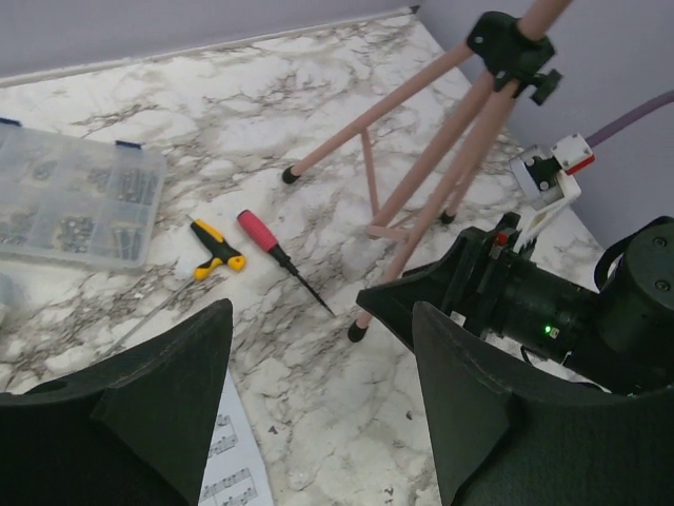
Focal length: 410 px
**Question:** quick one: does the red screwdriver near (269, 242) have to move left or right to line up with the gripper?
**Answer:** right

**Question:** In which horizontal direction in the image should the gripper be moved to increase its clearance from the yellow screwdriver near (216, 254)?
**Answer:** right

